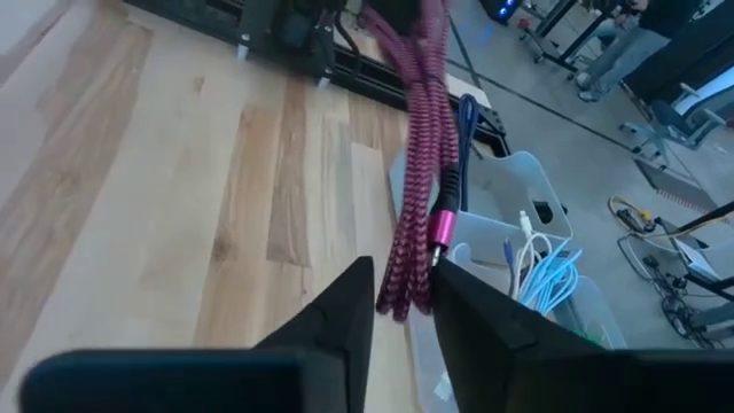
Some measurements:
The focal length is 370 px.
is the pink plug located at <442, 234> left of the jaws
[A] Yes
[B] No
B
